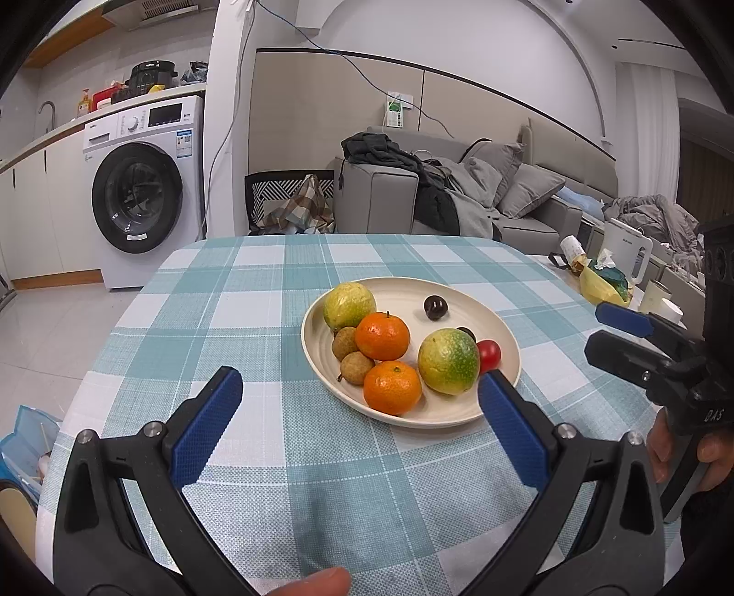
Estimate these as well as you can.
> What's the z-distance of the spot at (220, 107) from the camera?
~839 millimeters
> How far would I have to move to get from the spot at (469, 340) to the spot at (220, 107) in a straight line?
~1164 millimeters
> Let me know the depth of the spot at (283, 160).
~1494 millimeters
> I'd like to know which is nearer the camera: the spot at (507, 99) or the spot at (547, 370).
the spot at (547, 370)
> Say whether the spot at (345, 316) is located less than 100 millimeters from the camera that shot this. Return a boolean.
false
